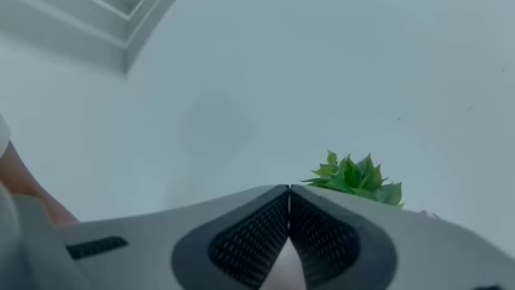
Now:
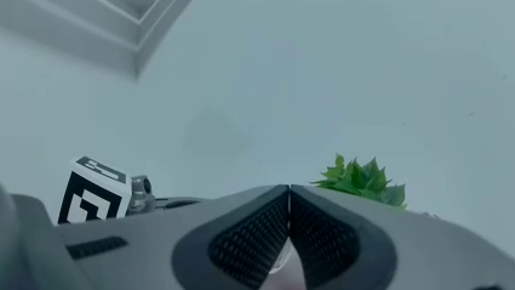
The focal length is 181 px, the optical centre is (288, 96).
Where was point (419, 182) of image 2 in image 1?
[414, 178]
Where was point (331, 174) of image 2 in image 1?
[323, 171]
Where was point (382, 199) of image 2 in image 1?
[377, 198]
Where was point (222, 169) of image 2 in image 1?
[211, 167]
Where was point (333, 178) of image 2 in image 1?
[326, 177]
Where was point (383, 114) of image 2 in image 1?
[378, 109]
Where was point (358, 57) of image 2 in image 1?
[351, 50]
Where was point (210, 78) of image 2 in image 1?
[198, 73]
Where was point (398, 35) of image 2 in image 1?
[392, 27]
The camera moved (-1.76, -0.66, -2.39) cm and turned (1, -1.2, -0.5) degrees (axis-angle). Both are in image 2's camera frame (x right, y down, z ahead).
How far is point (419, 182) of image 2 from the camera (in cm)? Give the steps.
In image 1: (414, 178)
Lens distortion: too large to triangulate
Estimated depth ≈ 47.0 cm
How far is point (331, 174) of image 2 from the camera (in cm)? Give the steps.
In image 1: (323, 171)
Lens distortion: small
With the camera's turn undone = (323, 171) rotated by (-1, 1.2, 0.5) degrees = (327, 175)
Parallax in x = 327 - 331 = -4 px, too small to triangulate
Estimated depth ≈ 45.0 cm
